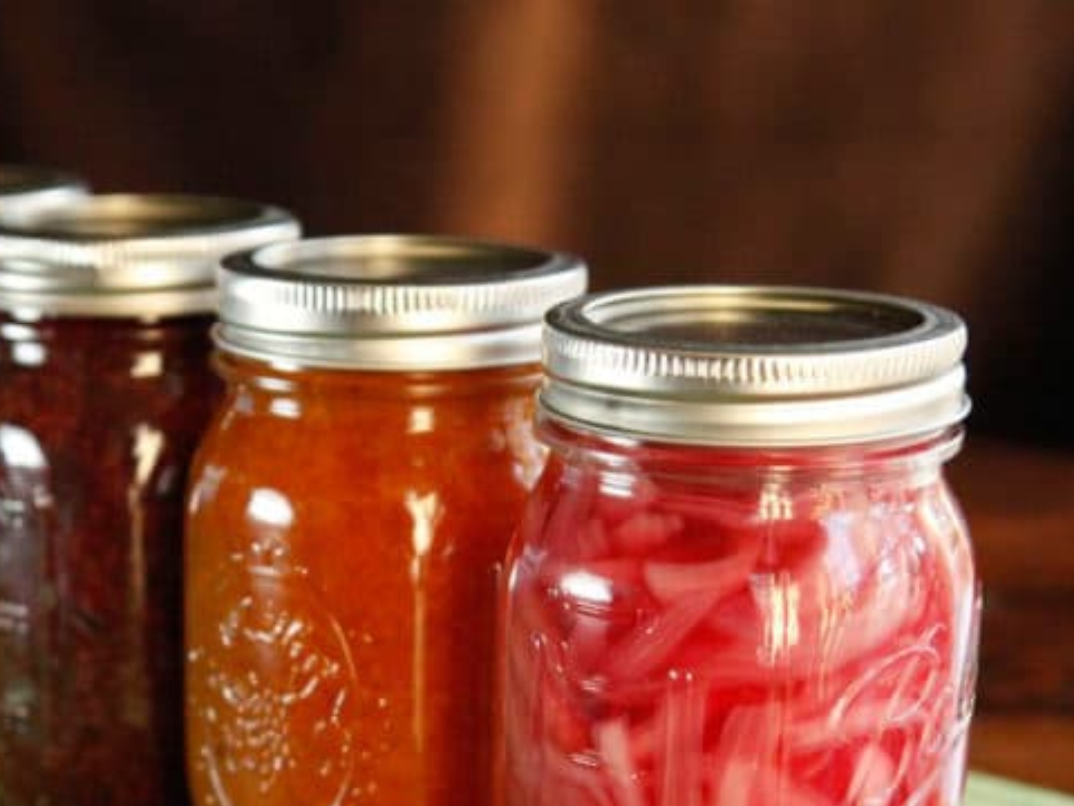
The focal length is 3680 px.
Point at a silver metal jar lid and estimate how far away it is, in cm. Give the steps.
Pixel: (757, 366)
Endpoints: (547, 361), (963, 370)
Size in the image = sqrt((963 - 547)^2 + (370 - 361)^2) = 416 px
Real size: about 7.1 cm
Depth = focal length * real size / size in the image = 3680 * 7.1 / 416 = 62.8 cm
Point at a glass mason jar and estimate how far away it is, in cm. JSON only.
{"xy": [737, 683], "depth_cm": 62.7}
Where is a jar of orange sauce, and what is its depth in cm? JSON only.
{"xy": [361, 578], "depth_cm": 68.7}
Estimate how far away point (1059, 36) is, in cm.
106.8
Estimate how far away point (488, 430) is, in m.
0.690
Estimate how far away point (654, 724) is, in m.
0.635
